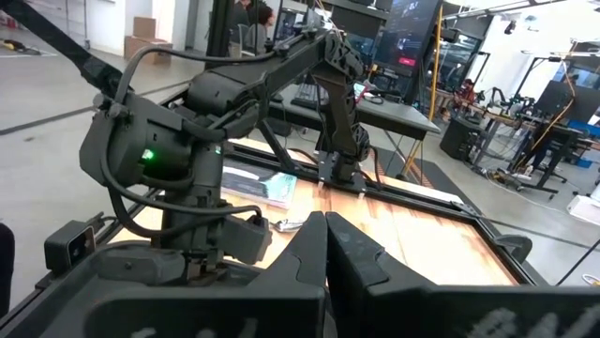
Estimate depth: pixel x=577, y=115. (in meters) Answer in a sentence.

Seen from the camera, pixel x=577, y=115 lies at a depth of 3.834 m.

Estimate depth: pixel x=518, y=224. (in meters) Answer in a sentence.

Seen from the camera, pixel x=518, y=224 lies at a depth of 3.231 m.

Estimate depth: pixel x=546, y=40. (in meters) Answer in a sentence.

Seen from the camera, pixel x=546, y=40 lies at a depth of 4.633 m.

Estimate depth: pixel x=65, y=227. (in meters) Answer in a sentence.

Seen from the camera, pixel x=65, y=227 lies at a depth of 0.363 m.

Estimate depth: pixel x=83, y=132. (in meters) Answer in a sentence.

Seen from the camera, pixel x=83, y=132 lies at a depth of 2.634 m.

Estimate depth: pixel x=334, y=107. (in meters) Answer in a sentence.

Seen from the camera, pixel x=334, y=107 lies at a depth of 0.601 m.

